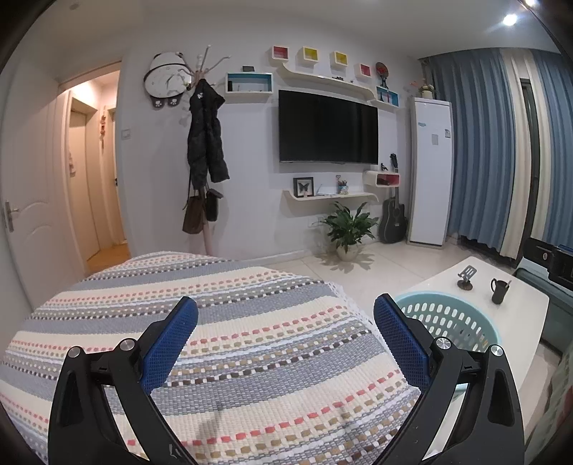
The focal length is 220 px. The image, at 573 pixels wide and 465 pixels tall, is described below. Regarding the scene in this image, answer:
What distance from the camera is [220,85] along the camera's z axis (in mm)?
1387

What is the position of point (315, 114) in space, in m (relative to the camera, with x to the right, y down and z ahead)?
(0.249, -1.051, 1.691)

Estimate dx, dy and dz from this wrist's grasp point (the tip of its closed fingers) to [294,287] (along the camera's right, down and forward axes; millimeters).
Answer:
(12, 45, 206)

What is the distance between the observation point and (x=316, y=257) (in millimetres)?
2104

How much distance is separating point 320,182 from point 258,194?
592 mm

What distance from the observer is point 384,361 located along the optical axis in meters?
0.195

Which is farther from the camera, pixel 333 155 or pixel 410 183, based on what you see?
pixel 410 183

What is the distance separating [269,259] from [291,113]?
1294 mm

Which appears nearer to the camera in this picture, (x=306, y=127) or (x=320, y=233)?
(x=306, y=127)

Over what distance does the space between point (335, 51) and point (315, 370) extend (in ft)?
7.925

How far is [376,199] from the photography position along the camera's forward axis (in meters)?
2.241

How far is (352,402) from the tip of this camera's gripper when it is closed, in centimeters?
13.3

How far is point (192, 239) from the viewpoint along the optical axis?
169.2cm

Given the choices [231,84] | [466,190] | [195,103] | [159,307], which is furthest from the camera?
[466,190]

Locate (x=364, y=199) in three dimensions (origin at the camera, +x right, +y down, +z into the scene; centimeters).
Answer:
(80.3, -38.7, 218.1)

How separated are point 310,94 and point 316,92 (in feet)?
0.410

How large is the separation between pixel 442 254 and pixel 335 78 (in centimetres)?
215.8

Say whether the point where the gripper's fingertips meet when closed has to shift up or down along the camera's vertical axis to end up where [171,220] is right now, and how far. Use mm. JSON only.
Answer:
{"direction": "up", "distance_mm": 160}

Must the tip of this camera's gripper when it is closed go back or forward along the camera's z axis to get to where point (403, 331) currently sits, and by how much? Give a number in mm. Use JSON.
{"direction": "back", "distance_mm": 56}

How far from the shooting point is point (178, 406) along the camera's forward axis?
0.139 meters

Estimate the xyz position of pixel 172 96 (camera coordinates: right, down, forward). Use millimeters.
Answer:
(-868, -1071, 1260)

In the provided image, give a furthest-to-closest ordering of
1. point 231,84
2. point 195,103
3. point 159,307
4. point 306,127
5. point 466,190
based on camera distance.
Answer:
point 466,190 → point 306,127 → point 231,84 → point 195,103 → point 159,307

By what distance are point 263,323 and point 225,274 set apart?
0.141 m

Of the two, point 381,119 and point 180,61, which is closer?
point 180,61

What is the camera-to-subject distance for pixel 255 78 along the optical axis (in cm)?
144.2

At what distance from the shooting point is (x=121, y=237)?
263.9 centimetres

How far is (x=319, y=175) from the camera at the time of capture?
194.5 cm
